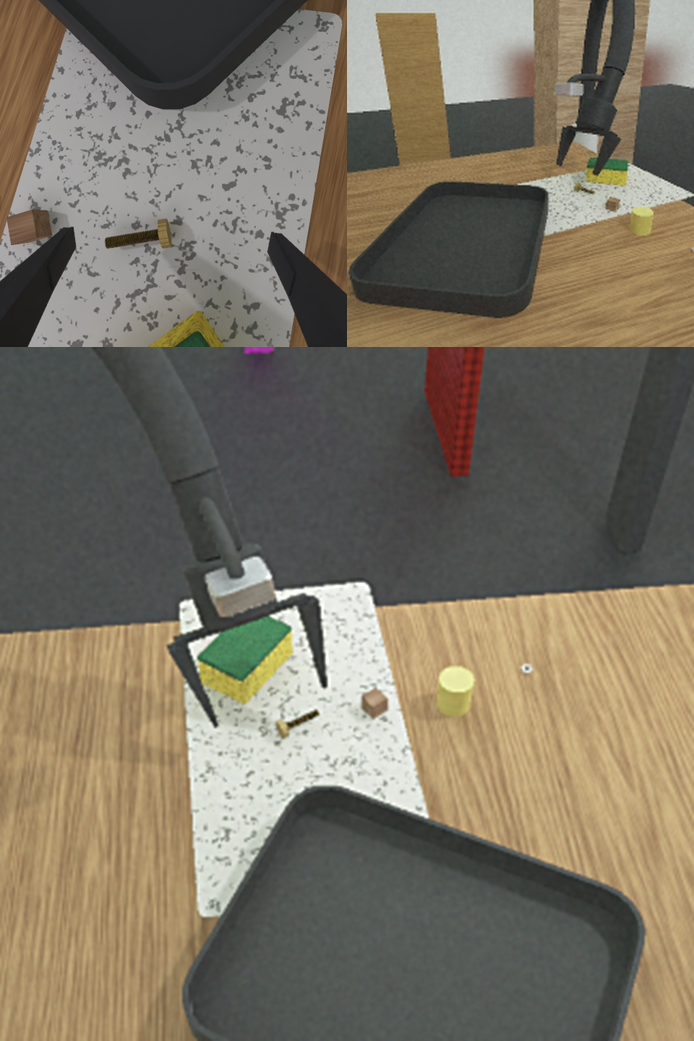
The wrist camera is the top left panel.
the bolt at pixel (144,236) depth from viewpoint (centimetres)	18.4
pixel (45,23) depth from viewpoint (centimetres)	23.6
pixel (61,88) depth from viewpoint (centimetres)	22.2
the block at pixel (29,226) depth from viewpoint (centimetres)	18.6
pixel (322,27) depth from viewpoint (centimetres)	20.7
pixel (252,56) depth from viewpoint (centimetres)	20.9
